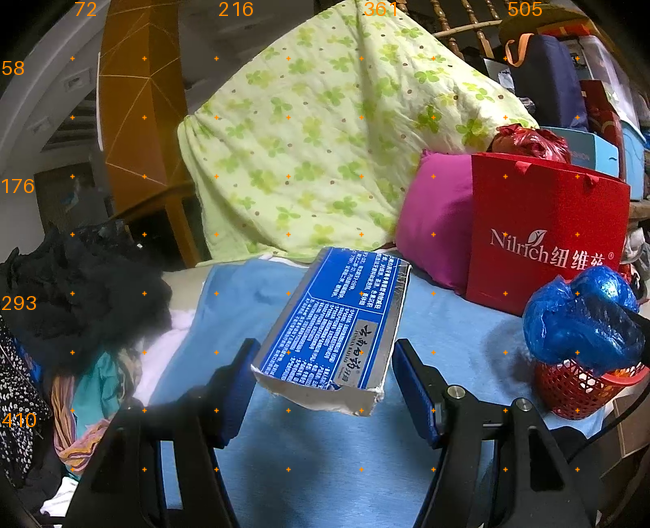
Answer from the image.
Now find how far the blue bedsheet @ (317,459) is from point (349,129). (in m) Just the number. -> 1.155
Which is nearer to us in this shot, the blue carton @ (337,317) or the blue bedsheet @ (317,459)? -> blue carton
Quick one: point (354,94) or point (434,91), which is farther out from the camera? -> point (354,94)
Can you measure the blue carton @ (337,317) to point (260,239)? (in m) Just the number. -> 1.010
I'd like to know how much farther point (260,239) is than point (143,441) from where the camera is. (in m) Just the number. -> 1.017
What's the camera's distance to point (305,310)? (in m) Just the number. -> 0.122
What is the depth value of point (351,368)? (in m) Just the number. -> 0.096
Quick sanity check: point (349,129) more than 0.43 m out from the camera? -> yes
